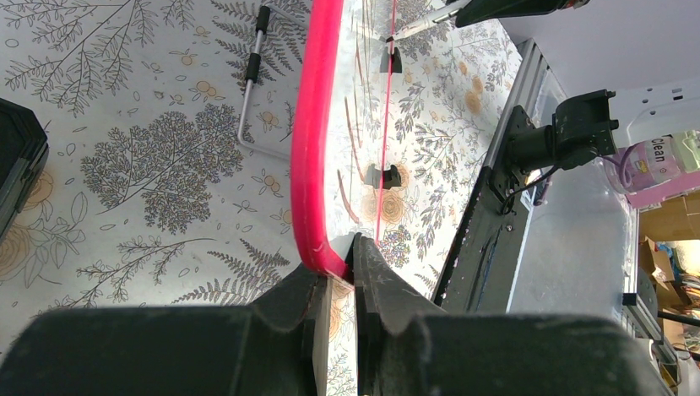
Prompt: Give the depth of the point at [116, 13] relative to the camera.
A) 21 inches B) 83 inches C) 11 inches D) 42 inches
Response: C

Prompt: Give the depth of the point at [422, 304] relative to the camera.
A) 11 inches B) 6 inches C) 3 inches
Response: C

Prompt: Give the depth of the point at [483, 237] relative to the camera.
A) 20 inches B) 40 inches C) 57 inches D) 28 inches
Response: A

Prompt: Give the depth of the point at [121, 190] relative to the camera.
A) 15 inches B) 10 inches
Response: B

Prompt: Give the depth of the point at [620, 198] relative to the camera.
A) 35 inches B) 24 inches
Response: A

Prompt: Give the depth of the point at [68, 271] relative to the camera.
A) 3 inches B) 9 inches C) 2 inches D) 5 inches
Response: B

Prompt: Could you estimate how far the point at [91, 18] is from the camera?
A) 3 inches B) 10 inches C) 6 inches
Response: B

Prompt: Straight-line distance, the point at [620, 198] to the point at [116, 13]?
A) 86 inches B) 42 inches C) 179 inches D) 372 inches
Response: B

